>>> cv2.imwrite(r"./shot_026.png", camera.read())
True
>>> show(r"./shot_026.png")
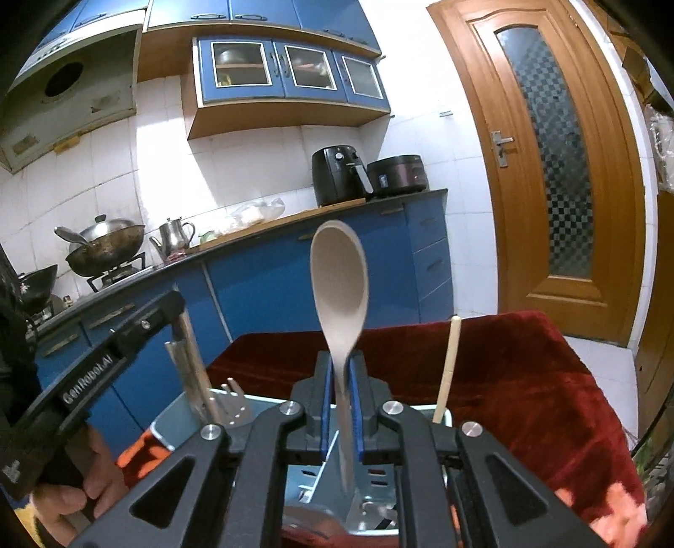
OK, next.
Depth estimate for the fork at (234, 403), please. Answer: 162 millimetres.
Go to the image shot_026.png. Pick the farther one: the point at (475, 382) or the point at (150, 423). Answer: The point at (150, 423).
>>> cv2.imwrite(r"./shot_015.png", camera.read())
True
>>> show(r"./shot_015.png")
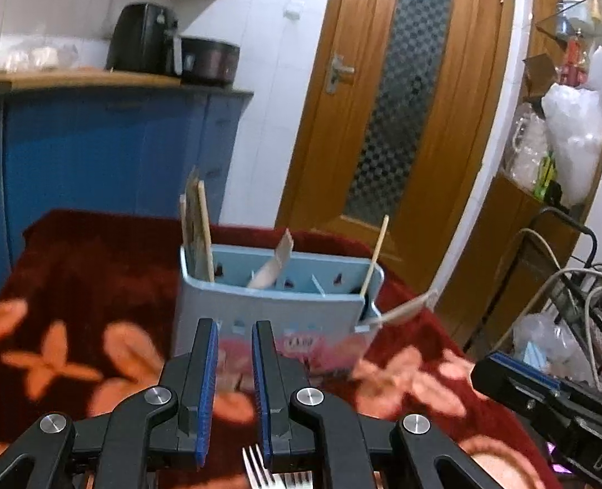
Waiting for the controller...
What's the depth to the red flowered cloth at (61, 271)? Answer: 332 millimetres.
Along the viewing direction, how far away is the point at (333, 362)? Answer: 310 millimetres.
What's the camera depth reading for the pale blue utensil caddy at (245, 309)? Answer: 244 millimetres.
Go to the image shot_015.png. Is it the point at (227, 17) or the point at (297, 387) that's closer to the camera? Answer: The point at (297, 387).
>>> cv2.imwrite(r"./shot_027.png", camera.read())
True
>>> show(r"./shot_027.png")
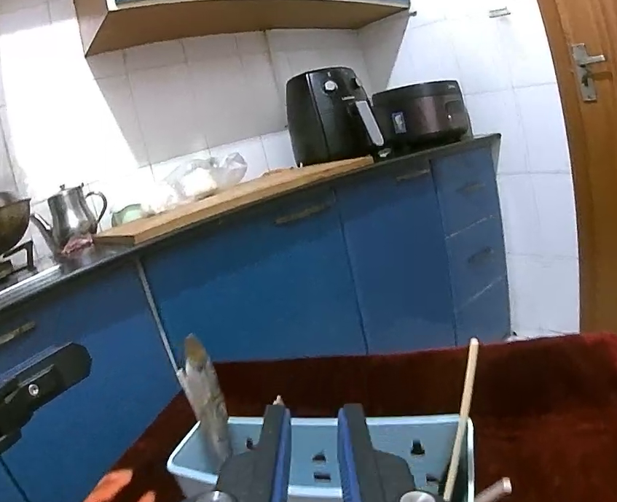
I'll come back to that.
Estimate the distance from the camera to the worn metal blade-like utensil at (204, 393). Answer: 302 millimetres.
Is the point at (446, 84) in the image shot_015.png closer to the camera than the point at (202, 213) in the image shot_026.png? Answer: No.
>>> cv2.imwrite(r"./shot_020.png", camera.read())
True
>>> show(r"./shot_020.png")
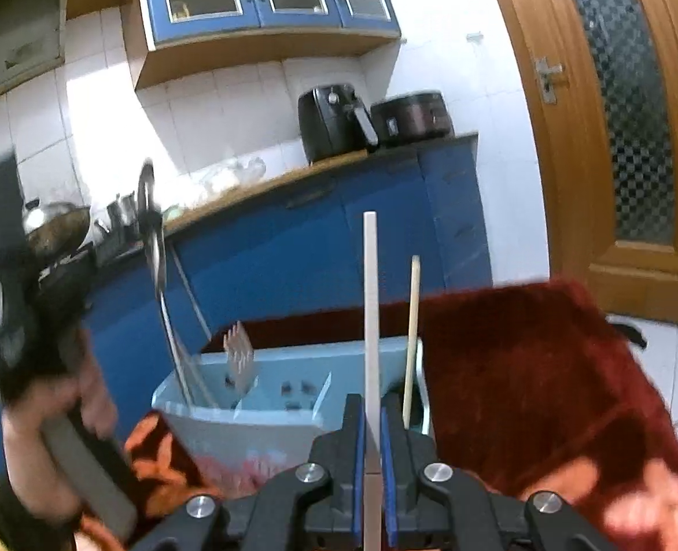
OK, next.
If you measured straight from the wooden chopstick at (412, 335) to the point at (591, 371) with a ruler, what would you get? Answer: 182 millimetres.
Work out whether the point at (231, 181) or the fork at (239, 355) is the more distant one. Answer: The point at (231, 181).
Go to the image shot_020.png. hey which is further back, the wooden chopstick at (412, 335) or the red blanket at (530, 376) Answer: The red blanket.
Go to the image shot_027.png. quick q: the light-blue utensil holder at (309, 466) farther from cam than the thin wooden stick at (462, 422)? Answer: Yes.
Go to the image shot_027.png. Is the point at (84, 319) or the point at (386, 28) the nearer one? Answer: The point at (84, 319).
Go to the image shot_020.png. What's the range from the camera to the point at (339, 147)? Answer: 1178 millimetres.
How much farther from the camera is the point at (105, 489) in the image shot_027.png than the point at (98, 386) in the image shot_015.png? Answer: 172 millimetres.
